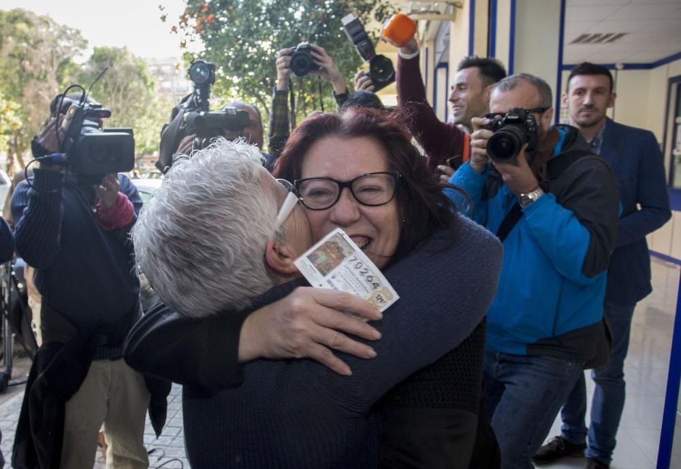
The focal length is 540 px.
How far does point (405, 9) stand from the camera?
26.1ft

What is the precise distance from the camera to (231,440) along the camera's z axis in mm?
1046

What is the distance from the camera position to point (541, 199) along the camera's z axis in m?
1.88

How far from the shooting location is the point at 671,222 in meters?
9.08

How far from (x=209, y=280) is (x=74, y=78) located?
20.8 metres

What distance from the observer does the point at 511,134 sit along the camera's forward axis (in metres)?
1.92

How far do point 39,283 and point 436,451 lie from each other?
84.6 inches

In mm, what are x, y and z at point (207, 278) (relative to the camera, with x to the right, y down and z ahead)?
(-259, 85, 1061)

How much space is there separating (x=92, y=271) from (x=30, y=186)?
45 centimetres

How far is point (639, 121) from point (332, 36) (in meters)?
8.31

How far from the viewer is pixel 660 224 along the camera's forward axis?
2883 millimetres

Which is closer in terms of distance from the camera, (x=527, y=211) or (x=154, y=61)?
(x=527, y=211)

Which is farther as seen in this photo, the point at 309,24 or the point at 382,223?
the point at 309,24

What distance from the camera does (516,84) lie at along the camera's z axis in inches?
85.4

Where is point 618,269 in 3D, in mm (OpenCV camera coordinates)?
(1515, 190, 2973)

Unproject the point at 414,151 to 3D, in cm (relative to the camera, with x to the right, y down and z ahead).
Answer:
(18, -21, 136)

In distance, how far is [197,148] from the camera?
91.1 inches

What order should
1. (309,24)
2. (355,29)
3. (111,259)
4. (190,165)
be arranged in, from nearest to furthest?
(190,165) → (111,259) → (355,29) → (309,24)

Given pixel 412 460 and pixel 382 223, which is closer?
pixel 412 460

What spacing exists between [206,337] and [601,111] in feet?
9.30

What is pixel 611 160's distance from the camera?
2982mm

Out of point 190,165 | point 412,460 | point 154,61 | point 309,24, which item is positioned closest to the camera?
point 412,460

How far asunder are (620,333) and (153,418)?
99.0 inches
